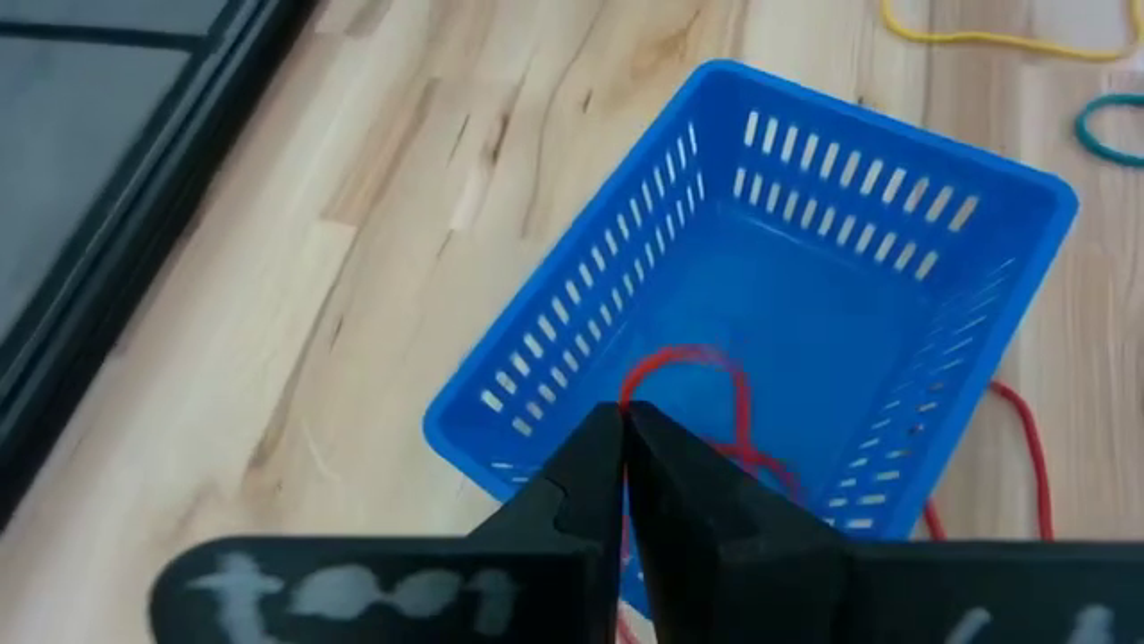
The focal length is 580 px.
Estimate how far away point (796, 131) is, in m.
0.188
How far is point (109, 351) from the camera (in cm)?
26.1
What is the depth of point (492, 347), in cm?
16.3
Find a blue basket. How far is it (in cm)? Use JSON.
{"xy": [799, 235], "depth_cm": 21.8}
